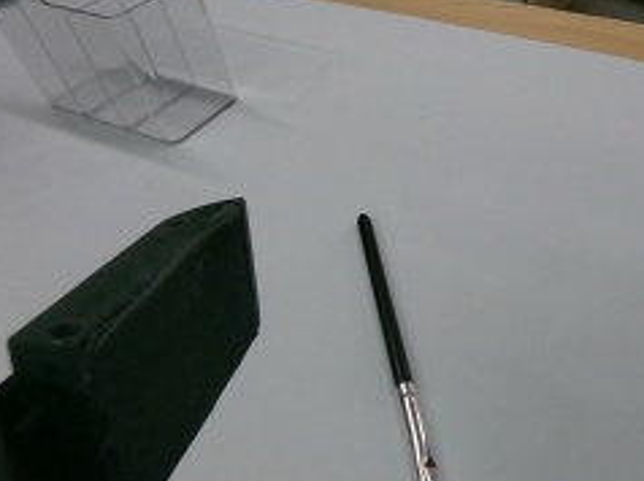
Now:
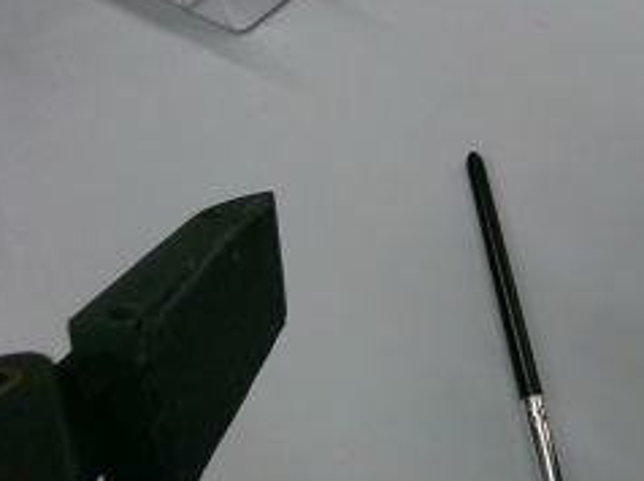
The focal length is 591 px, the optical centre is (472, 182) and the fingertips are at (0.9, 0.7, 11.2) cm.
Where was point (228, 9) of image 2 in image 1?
[164, 126]
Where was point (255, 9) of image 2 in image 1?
[187, 124]
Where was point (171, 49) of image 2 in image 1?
[113, 161]
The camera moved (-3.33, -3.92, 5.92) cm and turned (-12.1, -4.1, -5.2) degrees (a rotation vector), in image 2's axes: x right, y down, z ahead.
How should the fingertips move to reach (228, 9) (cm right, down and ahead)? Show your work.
Match in image 1: (164, 126)
Lens distortion: small
Corrected for the turn = (164, 126) rotated by (12.1, 4.1, 5.2) degrees = (215, -27)
Parallax in y = -27 - 9 = -36 px
Pixels from centre = -27 - 182 = -209 px
Depth = (focal length * move down - pixels from centre * move ahead) / parallax = (591 * (-3.92) - (-209) * 5.92) / (-36) = (-2316.72 - (-1237.28)) / (-36) = -1079.44 / (-36) = 30.0 cm
Right of the camera ~ -12.5 cm
Down from the camera ~ -8.9 cm
From the fingertips = (right, down, depth) - fingertips = (-12.5, -8.9, 30.0) - (0.9, 0.7, 11.2) = (-13.4, -9.6, 18.8) cm
Between the fingers? no
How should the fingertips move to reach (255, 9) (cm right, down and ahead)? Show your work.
Match in image 1: (187, 124)
Lens distortion: small
Corrected for the turn = (187, 124) rotated by (12.1, 4.1, 5.2) degrees = (237, -27)
Parallax in y = -27 - 9 = -36 px
Pixels from centre = -27 - 182 = -209 px
Depth = (focal length * move down - pixels from centre * move ahead) / parallax = (591 * (-3.92) - (-209) * 5.92) / (-36) = (-2316.72 - (-1237.28)) / (-36) = -1079.44 / (-36) = 30.0 cm
Right of the camera = (x - centre x) * depth / focal length = (255 - 472) * 30.0 / 591 = -11.0 cm
Down from the camera = (y - centre y) * depth / focal length = (9 - 182) * 30.0 / 591 = -8.8 cm
From the fingertips = (right, down, depth) - fingertips = (-11.0, -8.8, 30.0) - (0.9, 0.7, 11.2) = (-11.9, -9.5, 18.8) cm
Between the fingers? no
